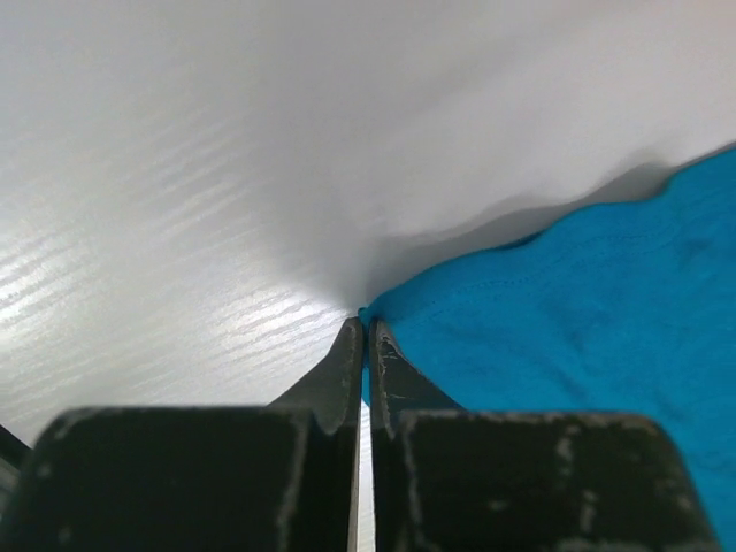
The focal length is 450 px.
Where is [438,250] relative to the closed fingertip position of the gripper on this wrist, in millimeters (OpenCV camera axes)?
(25, -26, 2)

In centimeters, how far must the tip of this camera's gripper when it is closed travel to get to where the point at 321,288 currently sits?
2.0

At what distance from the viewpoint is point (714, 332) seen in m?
0.178

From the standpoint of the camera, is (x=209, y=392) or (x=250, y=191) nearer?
(x=250, y=191)

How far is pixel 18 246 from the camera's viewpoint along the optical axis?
0.448ft

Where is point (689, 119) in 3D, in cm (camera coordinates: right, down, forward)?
(9.9, -4.8, 13.9)

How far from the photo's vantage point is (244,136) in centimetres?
12.9

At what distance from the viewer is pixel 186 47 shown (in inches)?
4.63

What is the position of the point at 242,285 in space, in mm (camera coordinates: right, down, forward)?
(-43, 4, 150)

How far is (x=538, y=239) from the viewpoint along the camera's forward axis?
5.91 inches

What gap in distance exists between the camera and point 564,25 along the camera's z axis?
124 millimetres

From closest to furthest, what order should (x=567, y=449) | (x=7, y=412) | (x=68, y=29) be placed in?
(x=567, y=449) < (x=68, y=29) < (x=7, y=412)

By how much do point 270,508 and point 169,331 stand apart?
5.49 inches

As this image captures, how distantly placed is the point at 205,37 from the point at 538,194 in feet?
0.356

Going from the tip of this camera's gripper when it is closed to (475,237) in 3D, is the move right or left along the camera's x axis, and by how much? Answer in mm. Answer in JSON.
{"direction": "right", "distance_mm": 37}

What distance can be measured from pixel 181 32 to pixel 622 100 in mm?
127

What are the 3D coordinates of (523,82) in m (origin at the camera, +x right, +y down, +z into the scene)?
(0.044, -0.056, 0.130)

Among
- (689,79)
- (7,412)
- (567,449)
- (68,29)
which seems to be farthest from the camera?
(7,412)

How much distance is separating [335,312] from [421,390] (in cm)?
7.3

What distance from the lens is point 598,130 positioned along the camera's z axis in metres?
0.138

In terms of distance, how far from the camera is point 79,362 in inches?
6.16

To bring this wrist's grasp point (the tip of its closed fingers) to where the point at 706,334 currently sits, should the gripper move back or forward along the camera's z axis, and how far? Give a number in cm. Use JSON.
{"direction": "forward", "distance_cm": 2.9}

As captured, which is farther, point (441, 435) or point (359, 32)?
point (359, 32)

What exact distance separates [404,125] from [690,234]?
11.0 centimetres

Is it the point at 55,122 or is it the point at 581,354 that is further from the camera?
the point at 581,354

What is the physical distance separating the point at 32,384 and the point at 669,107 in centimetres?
23.3

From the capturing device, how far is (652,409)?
0.632 ft
